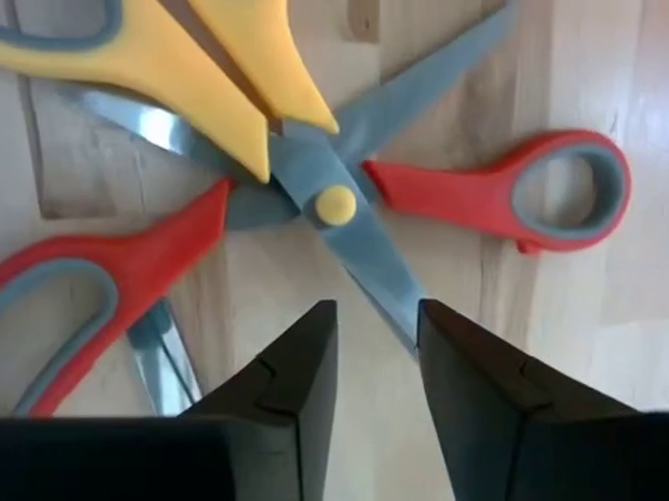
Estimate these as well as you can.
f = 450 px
<question>In terms of distance to the camera, which is greater: the spot at (552, 107) or the crossed yellow scissors @ (201, 63)?</question>
<answer>spot at (552, 107)</answer>
<question>For this image, is the camera closer to the spot at (402, 334) or not, when compared with the spot at (545, 287)?</question>
<answer>yes</answer>
<question>what depth is the spot at (35, 297) at
(Unit: centimetres) Roughly is fine. Number only.</question>
<answer>12</answer>
<question>Would you say the spot at (123, 237) lies more than 8.3 cm from where the camera is?</question>
<answer>yes</answer>
<question>Where along the depth axis is the spot at (57, 45), counting from the camera? (Unit: centimetres) Roughly is fine. Number only.</question>
<answer>10</answer>
<question>how far away is the spot at (123, 237) from the crossed yellow scissors @ (201, 63)
(Unit: centimetres) Roughly is fine. Number only.</question>
<answer>5</answer>
<question>Checking: how far is the spot at (102, 208) from my camera right now? (Unit: centimetres) Roughly is fine. Number only.</question>
<answer>12</answer>
